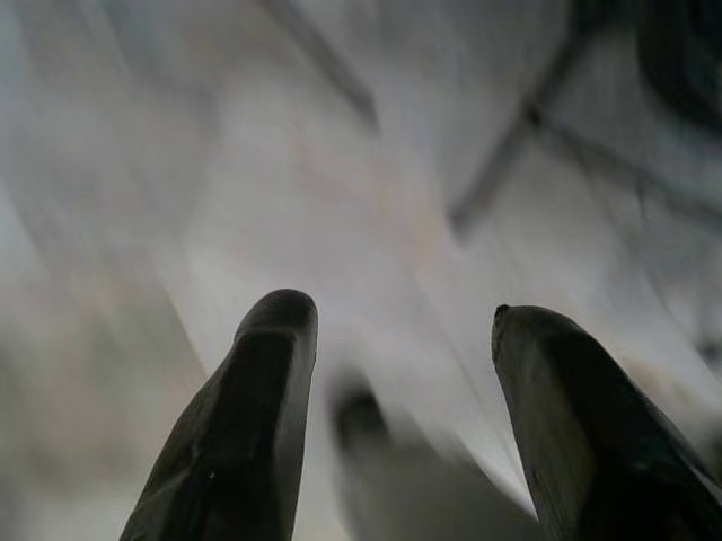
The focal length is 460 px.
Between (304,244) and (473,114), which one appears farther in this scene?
(473,114)

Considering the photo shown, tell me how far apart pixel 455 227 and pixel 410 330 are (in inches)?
6.62

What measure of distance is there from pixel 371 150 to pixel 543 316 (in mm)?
628

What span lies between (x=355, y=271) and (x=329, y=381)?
160 mm

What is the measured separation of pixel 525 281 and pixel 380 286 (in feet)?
0.717

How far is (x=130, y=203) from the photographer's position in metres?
0.655

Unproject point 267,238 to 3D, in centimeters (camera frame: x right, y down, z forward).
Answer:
(-13.9, -4.9, 65.6)

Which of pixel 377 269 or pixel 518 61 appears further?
pixel 518 61

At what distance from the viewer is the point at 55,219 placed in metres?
0.650

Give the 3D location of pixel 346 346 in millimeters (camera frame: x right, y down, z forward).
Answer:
(-25, 105, 645)

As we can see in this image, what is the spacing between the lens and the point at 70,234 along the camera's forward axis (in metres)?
0.647

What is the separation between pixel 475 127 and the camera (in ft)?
2.410

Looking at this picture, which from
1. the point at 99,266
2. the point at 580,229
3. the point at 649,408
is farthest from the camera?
the point at 580,229

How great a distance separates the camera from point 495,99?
2.525 feet

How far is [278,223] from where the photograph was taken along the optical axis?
66.0cm

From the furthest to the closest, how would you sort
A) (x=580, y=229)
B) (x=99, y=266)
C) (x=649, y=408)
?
1. (x=580, y=229)
2. (x=99, y=266)
3. (x=649, y=408)

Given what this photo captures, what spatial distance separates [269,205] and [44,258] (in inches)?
12.81

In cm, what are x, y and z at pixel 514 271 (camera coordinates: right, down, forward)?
(22.5, -0.2, 68.1)

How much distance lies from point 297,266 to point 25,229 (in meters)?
0.393

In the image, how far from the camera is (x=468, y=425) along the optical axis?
640 mm

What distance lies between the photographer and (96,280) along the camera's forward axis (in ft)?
2.099

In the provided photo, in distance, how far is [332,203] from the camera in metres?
0.667

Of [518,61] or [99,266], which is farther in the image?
[518,61]
